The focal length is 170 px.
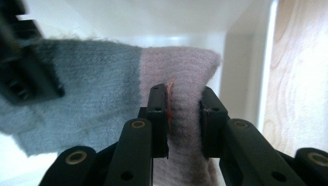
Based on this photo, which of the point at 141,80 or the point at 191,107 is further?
the point at 141,80

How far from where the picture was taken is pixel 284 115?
0.540 ft

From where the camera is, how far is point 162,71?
0.375ft

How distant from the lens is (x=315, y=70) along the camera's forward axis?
156mm

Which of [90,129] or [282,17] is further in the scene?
[282,17]

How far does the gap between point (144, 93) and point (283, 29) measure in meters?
0.156

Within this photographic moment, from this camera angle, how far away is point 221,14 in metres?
0.190

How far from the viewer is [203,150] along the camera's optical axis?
0.081 meters

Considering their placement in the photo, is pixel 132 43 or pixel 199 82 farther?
pixel 132 43

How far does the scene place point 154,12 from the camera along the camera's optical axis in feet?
0.737

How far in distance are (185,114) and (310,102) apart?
0.476 feet

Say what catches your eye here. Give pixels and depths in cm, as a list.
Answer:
- fuzzy pink cuff (185, 73): 10.1 cm

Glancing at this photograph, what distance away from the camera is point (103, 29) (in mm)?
260

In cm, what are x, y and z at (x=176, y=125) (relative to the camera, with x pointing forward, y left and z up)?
(8.8, -0.6, -1.7)

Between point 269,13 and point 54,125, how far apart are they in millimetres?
219

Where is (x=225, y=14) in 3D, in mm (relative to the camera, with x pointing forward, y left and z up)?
(188, -69, 89)

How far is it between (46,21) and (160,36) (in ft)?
0.817

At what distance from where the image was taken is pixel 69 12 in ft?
0.960
